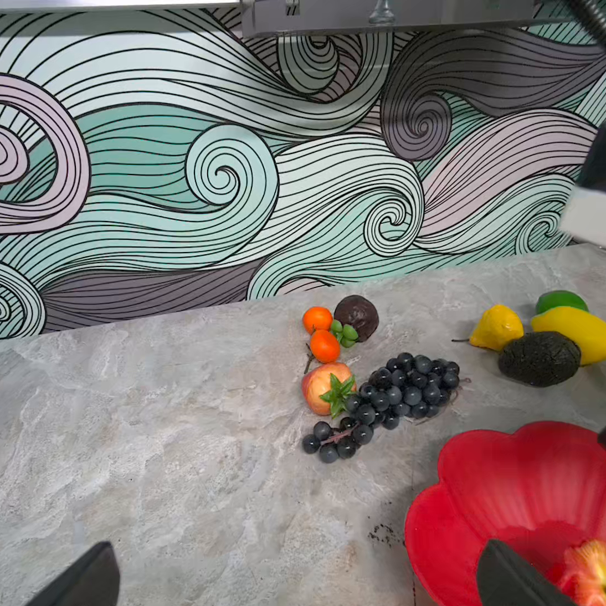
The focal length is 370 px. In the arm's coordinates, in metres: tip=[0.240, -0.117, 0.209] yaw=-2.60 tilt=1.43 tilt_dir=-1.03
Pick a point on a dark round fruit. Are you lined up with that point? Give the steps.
Dark round fruit: pixel (358, 316)
Where the gripper would land if it went straight down: below the picture
Offset right in the picture ≈ 0.082 m
Offset up in the picture ≈ 0.375 m
Picture right, in the arm's axes = (cos(yaw), sin(yaw)) = (cos(-2.60), sin(-2.60)) = (-0.857, -0.516)
Picture up, in the arm's axes = (-sin(yaw), cos(yaw)) = (0.516, -0.857)
Move = offset right × picture right + offset up × picture up = 0.082 × (-0.857, -0.516) + 0.375 × (0.516, -0.857) = (0.123, -0.364) m
Target = tip + move = (0.240, -0.117) + (0.123, -0.364) = (0.363, -0.481) m
Distance to move = √(0.123² + (-0.364)²) = 0.384 m
Lined up (within 0.02 m)? 0.384 ≥ 0.02, so no
